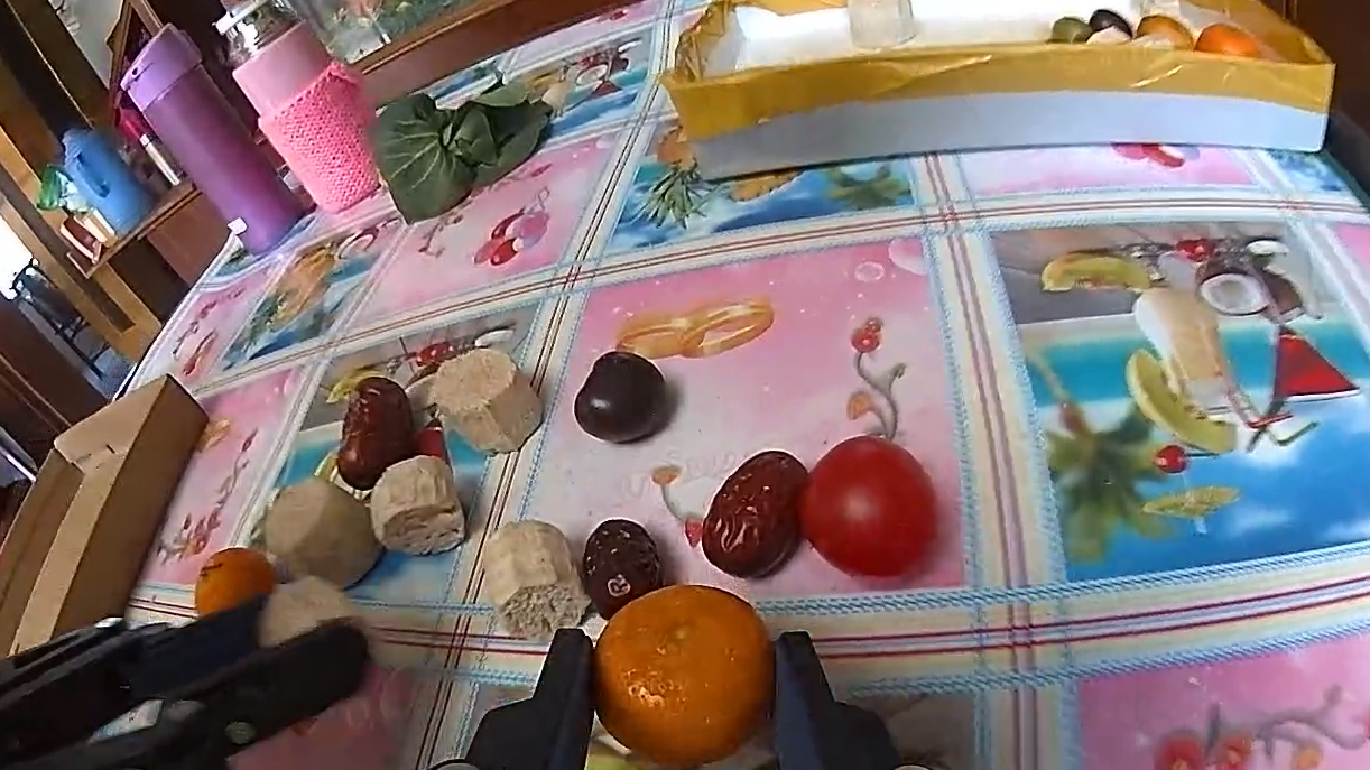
Would the purple flask located at (170, 87) take up less of the picture if it were relocated to the red tomato located at (868, 518)'s position?
A: no B: yes
A
Measuring in pixels up from the bottom edge of the photo, is the purple flask located at (170, 87) at a greater height than the red tomato located at (868, 518)?
A: yes B: no
A
From the camera's view, the space between the purple flask located at (170, 87) and the red tomato located at (868, 518) lies on which side of the purple flask located at (170, 87), right or left?
A: left B: right
B
Applying a synthetic depth-of-field filter focused right near the lens, which would lose more detail, the red tomato located at (868, 518) or the purple flask located at (170, 87)?
A: the purple flask B: the red tomato
A
Select false or true: the purple flask located at (170, 87) is to the left of the red tomato located at (868, 518).
A: false B: true
B
If the fruit-print cloth located at (1236, 584) were pushed a little toward the right edge of the frame, would it get farther from the centre?
A: yes B: no
A
